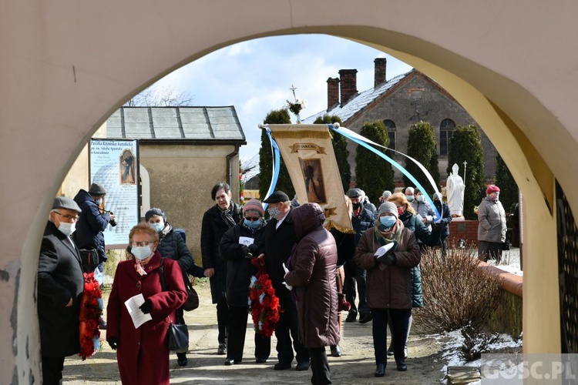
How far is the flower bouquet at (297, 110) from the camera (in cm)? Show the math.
Edge pixels: (297, 99), (297, 123)
Physical size ≈ 32.9 cm
Apparent size = 123 - 99 = 24 px
Focal length ≈ 890 px
Depth = focal length × physical size / apparent size = 890 × 32.9 / 24 = 1220.0 cm
